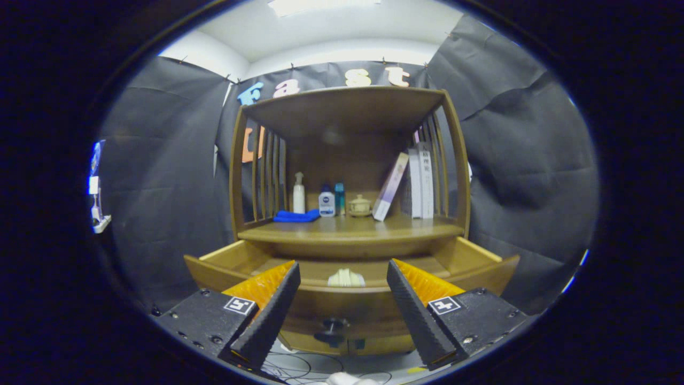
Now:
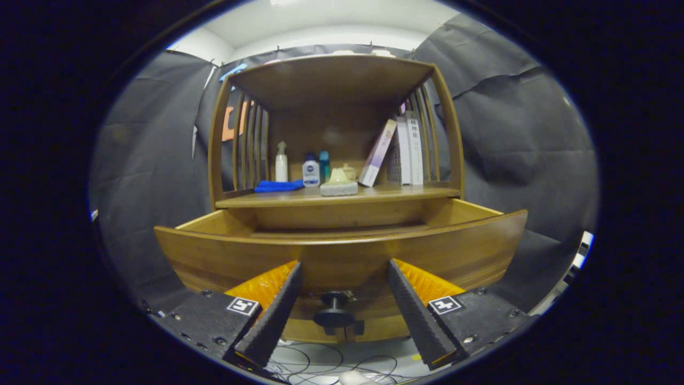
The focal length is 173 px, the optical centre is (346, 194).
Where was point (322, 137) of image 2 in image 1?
[338, 165]
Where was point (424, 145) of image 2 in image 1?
[435, 178]
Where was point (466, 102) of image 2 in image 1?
[481, 122]
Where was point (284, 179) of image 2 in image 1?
[301, 210]
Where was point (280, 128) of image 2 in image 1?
[297, 156]
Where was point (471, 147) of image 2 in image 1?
[486, 169]
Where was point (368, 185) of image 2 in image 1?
[380, 219]
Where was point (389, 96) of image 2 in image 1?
[403, 124]
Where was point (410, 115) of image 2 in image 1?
[422, 147]
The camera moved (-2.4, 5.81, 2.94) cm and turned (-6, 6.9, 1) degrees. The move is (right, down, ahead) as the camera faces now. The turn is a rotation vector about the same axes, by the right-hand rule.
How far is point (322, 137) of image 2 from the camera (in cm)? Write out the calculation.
Same point in image 1: (338, 165)
Lens distortion: too large to triangulate
Depth ~ 62.5 cm
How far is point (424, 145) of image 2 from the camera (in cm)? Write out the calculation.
Same point in image 1: (435, 178)
Lens distortion: too large to triangulate
Depth ~ 44.7 cm
